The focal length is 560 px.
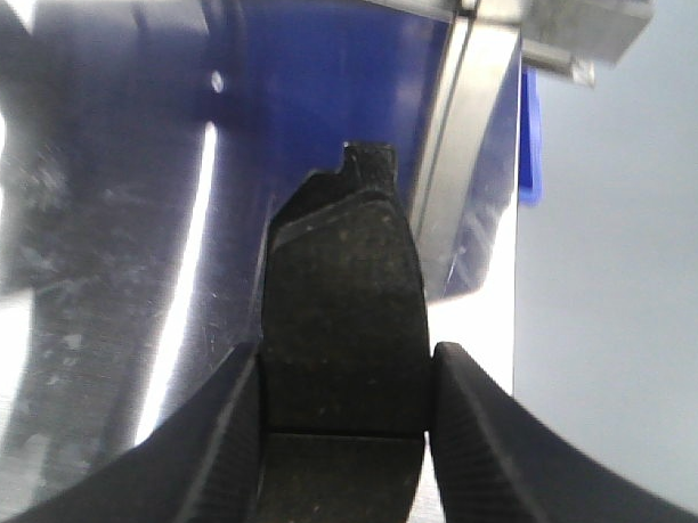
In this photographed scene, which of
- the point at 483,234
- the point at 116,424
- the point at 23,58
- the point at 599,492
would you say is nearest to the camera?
the point at 599,492

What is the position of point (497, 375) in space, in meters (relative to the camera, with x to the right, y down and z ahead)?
(0.094, 0.072, 0.360)

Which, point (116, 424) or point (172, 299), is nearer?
point (116, 424)

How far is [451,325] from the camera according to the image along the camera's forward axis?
0.374 metres

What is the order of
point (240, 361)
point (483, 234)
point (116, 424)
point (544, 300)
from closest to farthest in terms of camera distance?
point (240, 361) → point (116, 424) → point (483, 234) → point (544, 300)

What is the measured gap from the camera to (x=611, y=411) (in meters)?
1.128

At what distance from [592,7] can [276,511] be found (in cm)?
57.8

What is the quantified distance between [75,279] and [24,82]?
18.9cm

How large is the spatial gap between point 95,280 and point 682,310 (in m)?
1.245

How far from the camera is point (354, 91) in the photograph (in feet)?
1.541

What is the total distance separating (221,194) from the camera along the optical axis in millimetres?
408

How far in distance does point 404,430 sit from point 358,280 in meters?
0.032

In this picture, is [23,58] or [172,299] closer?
[172,299]

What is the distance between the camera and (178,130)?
0.432m

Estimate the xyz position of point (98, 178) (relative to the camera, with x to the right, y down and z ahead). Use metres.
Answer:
(-0.180, -0.060, 0.404)

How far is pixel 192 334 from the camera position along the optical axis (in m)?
0.355

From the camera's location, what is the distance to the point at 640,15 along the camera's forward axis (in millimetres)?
545

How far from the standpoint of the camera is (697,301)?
124.9 centimetres

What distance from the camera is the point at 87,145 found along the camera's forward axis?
16.42 inches

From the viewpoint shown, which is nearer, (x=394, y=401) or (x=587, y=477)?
(x=587, y=477)

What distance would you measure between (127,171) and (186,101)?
7.9cm

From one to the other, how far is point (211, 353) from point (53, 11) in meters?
0.349

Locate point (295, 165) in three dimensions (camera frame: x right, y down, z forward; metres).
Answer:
(-0.041, -0.073, 0.428)
